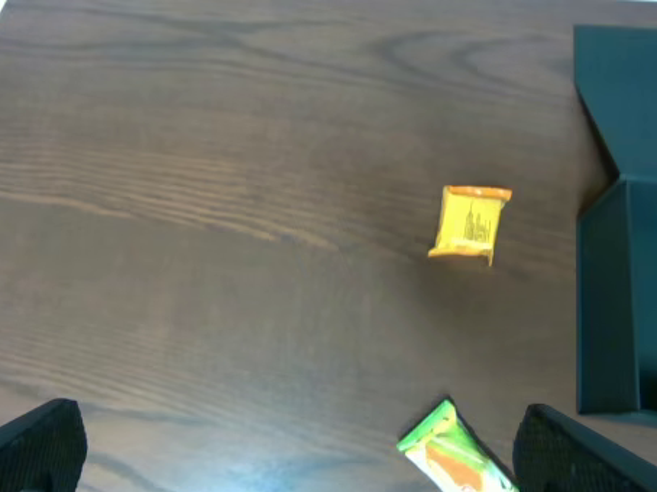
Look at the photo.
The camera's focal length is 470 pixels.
Which direction, right or left, would the yellow Apollo packet seen at (473,203) travel in this view if relocated to the gripper's other side?
=> left
From the wrist camera's view, if the gripper slides right, is it moving away from or toward the green packet seen at (439,446)?
=> toward
To line up the gripper with the yellow Apollo packet seen at (473,203), which way, right or left, should the gripper be moved in the camera's view?
=> right
